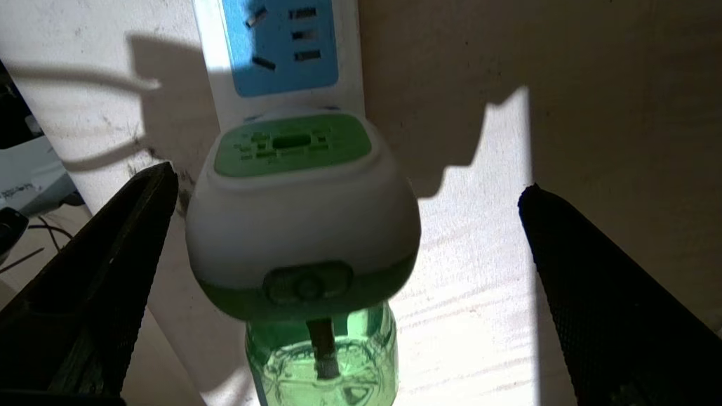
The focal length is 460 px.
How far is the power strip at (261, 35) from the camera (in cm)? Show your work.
True span ≈ 5.6 cm
Opposite edges: (202, 42), (358, 26)
Span in pixels = √((358 − 202)² + (42 − 26)²) = 157 px
Distance = focal length × true span / span in pixels = 460 × 5.6 / 157 = 16.4 cm
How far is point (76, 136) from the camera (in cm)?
19.8
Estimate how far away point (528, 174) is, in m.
0.212
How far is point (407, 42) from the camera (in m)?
0.180
